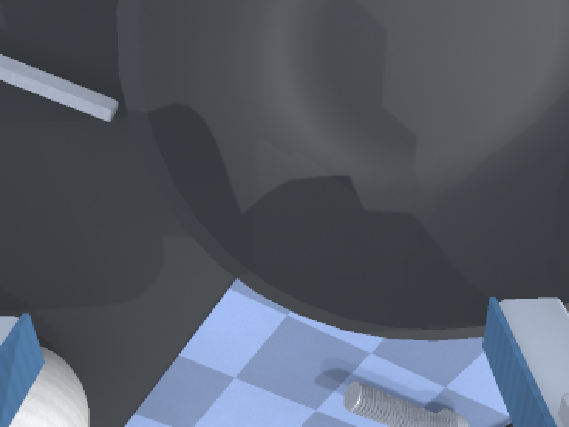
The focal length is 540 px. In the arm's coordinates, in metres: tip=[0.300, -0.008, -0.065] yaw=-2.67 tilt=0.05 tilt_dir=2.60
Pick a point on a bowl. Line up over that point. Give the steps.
Bowl: at (429, 71)
Where the gripper would land: (269, 228)
Offset right in the picture ≈ 0.033 m
Offset up in the picture ≈ 0.039 m
Picture right, in the arm's axes = (cos(yaw), sin(yaw)) = (cos(-2.67), sin(-2.67)) = (-0.891, -0.454)
Picture up, in the arm's axes = (-sin(yaw), cos(yaw)) = (0.454, -0.891)
Move = offset right × picture right + offset up × picture up = 0.033 × (-0.891, -0.454) + 0.039 × (0.454, -0.891) = (-0.012, -0.050) m
Target = tip + move = (0.300, -0.008) + (-0.012, -0.050) = (0.288, -0.058) m
Distance to move = √((-0.012)² + (-0.050)²) = 0.051 m
Lined up before moving (within 0.02 m)? 0.051 ≥ 0.02, so no
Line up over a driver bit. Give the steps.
Driver bit: at (20, 75)
Where the gripper would land: (269, 228)
Offset right in the picture ≈ -0.044 m
Offset up in the picture ≈ 0.041 m
Picture right, in the arm's axes = (cos(yaw), sin(yaw)) = (cos(-2.67), sin(-2.67)) = (-0.891, -0.454)
Picture up, in the arm's axes = (-sin(yaw), cos(yaw)) = (0.454, -0.891)
Move = offset right × picture right + offset up × picture up = -0.044 × (-0.891, -0.454) + 0.041 × (0.454, -0.891) = (0.058, -0.017) m
Target = tip + move = (0.300, -0.008) + (0.058, -0.017) = (0.358, -0.025) m
Distance to move = √(0.058² + (-0.017)²) = 0.060 m
Lined up before moving (within 0.02 m)? 0.060 ≥ 0.02, so no
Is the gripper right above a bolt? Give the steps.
Bolt: at (407, 415)
Where the gripper would land: (269, 228)
Offset right in the picture ≈ 0.034 m
Offset up in the picture ≈ -0.058 m
Picture right, in the arm's axes = (cos(yaw), sin(yaw)) = (cos(-2.67), sin(-2.67)) = (-0.891, -0.454)
Picture up, in the arm's axes = (-sin(yaw), cos(yaw)) = (0.454, -0.891)
Move = offset right × picture right + offset up × picture up = 0.034 × (-0.891, -0.454) + (-0.058) × (0.454, -0.891) = (-0.057, 0.036) m
Target = tip + move = (0.300, -0.008) + (-0.057, 0.036) = (0.243, 0.028) m
Distance to move = √((-0.057)² + 0.036²) = 0.067 m
Lined up (within 0.02 m)? 0.067 ≥ 0.02, so no
